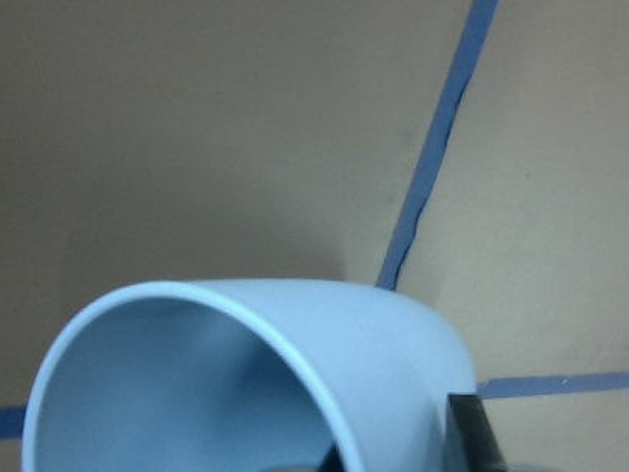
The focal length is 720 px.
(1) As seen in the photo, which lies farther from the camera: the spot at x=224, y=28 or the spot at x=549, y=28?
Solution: The spot at x=549, y=28
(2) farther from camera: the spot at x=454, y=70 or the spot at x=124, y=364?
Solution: The spot at x=454, y=70
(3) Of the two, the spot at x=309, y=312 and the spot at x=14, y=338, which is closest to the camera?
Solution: The spot at x=309, y=312
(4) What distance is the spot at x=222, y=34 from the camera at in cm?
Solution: Approx. 17.8 cm
